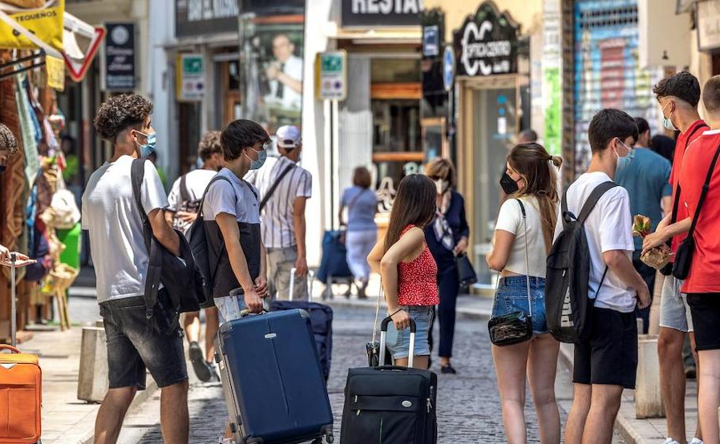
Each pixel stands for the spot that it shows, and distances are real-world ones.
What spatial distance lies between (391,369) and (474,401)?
8558 mm

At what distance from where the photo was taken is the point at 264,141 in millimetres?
17807

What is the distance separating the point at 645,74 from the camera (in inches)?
1581

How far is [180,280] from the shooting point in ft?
48.7

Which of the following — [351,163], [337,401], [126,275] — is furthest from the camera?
[351,163]

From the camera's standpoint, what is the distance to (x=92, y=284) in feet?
162

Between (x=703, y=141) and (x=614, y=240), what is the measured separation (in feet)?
2.19

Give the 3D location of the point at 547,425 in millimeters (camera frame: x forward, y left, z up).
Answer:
(15264, -931, -1014)

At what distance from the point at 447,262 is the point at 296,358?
32.7ft

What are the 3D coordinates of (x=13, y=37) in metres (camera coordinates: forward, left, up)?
(27.46, 3.10, 1.65)

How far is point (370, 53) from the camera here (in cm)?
5806

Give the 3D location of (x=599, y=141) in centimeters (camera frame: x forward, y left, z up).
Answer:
(1436, -112, 38)

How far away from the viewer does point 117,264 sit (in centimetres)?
1491

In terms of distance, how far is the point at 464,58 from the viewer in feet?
154

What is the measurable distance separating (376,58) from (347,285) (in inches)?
607

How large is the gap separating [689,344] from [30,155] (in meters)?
8.37

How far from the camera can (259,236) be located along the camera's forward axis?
17.9 meters

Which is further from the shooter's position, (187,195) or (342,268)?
(342,268)

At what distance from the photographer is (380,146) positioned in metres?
57.9

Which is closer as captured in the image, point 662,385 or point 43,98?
point 662,385

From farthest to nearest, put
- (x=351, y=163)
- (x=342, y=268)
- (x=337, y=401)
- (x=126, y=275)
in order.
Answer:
1. (x=351, y=163)
2. (x=342, y=268)
3. (x=337, y=401)
4. (x=126, y=275)

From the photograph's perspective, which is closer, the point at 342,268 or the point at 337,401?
the point at 337,401

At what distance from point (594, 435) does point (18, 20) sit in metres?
15.4
